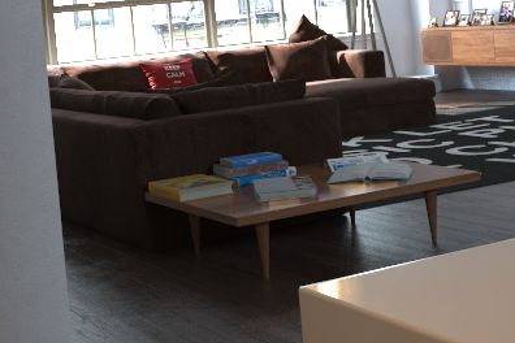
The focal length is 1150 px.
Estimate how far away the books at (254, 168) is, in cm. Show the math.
Opposite edges: (213, 171), (288, 167)
True size ≈ 32.1 cm
Apparent size = √((288 − 213)² + (171 − 167)²) = 75 px
Distance = focal length × true size / apparent size = 1150 × 32.1 / 75 = 492.2 cm
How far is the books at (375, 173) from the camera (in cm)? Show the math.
Opposite edges: (331, 174), (413, 170)
True size ≈ 33.6 cm
Apparent size = √((413 − 331)² + (174 − 170)²) = 82 px
Distance = focal length × true size / apparent size = 1150 × 33.6 / 82 = 471.2 cm
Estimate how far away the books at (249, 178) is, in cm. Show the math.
Opposite edges: (214, 174), (295, 172)
True size ≈ 34.9 cm
Apparent size = √((295 − 214)² + (174 − 172)²) = 81 px
Distance = focal length × true size / apparent size = 1150 × 34.9 / 81 = 495.5 cm
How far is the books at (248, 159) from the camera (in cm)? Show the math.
Opposite edges: (219, 163), (282, 157)
True size ≈ 27.0 cm
Apparent size = √((282 − 219)² + (163 − 157)²) = 63 px
Distance = focal length × true size / apparent size = 1150 × 27.0 / 63 = 492.9 cm
